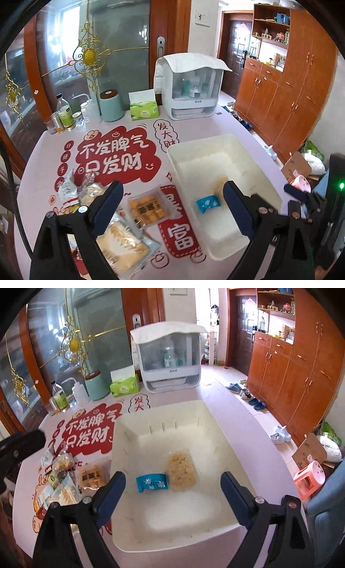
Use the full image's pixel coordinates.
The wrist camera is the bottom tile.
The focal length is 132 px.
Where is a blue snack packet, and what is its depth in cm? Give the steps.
Pixel: (152, 482)
Edges: (136, 484), (167, 480)
Size in pixels = √((167 - 136)² + (484 - 480)²) = 31 px
True size ≈ 6.7 cm
Depth = focal length × true size / size in pixels = 132 × 6.7 / 31 = 28.5 cm
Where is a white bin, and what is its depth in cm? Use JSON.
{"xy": [160, 415], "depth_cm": 35.2}
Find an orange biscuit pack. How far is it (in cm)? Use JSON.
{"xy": [91, 477], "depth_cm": 25.8}
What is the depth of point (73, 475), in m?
0.294
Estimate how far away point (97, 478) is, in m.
0.259
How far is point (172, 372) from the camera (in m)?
0.468
